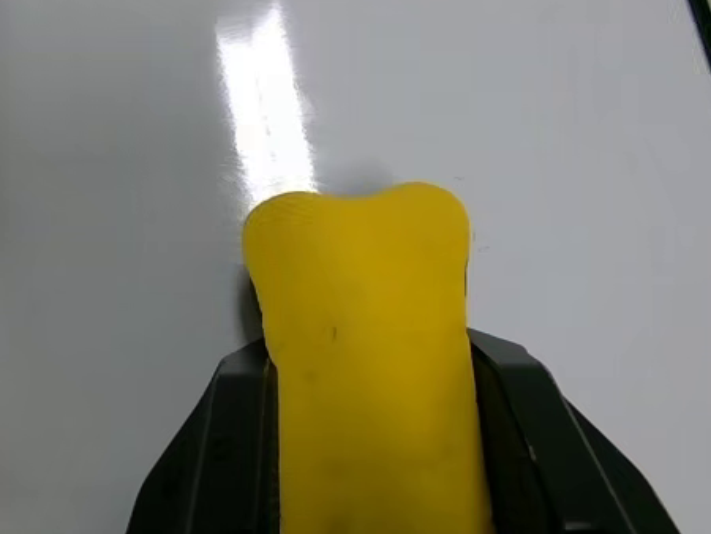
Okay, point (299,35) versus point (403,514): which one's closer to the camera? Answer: point (403,514)
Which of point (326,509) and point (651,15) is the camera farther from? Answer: point (651,15)
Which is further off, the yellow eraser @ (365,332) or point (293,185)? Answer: point (293,185)
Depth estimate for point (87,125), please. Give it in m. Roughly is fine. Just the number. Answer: 0.11
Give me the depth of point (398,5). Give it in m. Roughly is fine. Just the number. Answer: 0.13
